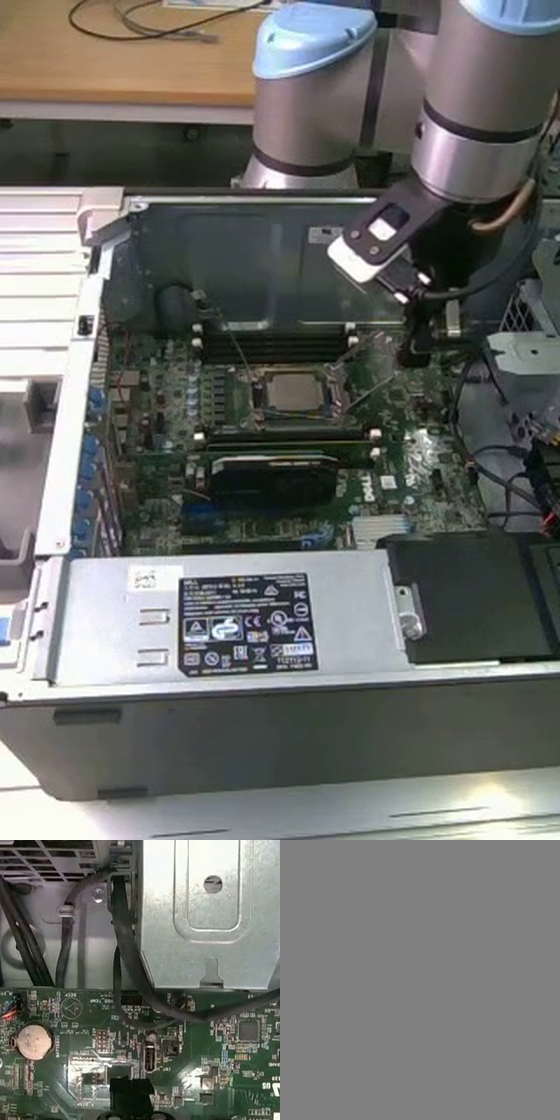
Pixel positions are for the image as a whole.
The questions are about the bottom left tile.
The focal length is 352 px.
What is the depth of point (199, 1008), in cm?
20.3
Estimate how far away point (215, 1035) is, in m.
0.20
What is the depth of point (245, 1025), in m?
0.20
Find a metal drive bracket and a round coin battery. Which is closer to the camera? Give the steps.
Metal drive bracket: pixel (213, 874), depth ≈ 12.0 cm
Round coin battery: pixel (33, 1042), depth ≈ 19.9 cm
Compare the depths: 12.0 < 19.9
Closer: metal drive bracket
